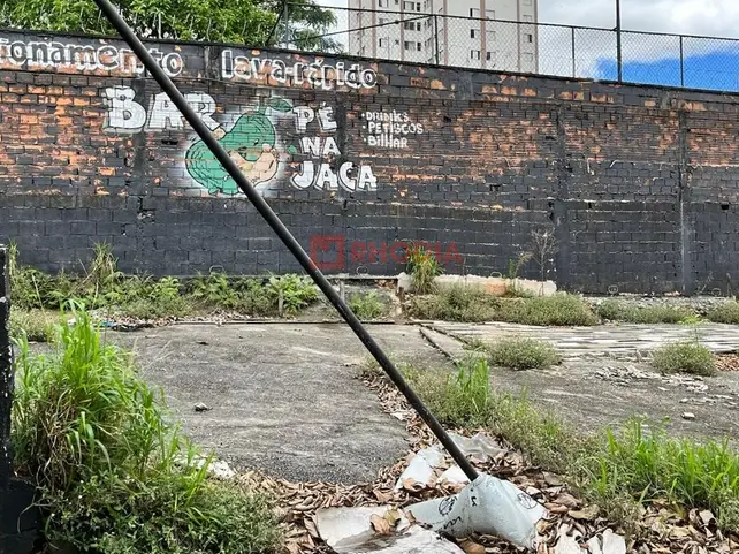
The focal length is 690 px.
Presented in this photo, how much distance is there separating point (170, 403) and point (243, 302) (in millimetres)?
4541

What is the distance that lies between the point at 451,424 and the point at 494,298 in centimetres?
563

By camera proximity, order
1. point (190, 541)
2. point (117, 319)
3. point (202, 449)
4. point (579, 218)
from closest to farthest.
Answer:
point (190, 541) < point (202, 449) < point (117, 319) < point (579, 218)

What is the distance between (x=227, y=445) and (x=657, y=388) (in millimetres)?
3413

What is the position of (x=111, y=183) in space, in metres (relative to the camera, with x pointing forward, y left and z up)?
(8.95, 3.35, 1.21)

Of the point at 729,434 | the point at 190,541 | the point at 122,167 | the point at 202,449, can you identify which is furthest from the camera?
the point at 122,167

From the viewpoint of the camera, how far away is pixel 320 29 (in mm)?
13887

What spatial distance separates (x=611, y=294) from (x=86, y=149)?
8063mm

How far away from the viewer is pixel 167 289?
8580 millimetres

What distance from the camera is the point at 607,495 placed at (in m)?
2.79

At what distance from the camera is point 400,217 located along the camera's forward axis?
32.8 ft

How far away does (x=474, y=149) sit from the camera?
10366mm

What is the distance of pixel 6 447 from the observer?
225 centimetres

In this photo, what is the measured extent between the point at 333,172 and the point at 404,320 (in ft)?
8.50

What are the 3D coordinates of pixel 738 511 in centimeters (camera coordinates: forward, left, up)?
(276, -149, -94)

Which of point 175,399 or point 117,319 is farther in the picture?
point 117,319

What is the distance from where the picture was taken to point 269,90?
944cm

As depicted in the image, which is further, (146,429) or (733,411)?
(733,411)

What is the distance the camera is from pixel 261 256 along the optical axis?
30.9ft

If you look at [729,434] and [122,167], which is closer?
[729,434]

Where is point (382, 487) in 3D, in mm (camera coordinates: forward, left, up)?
(3049, -59, -923)

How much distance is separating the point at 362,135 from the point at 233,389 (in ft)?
19.8

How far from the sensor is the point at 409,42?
1498cm
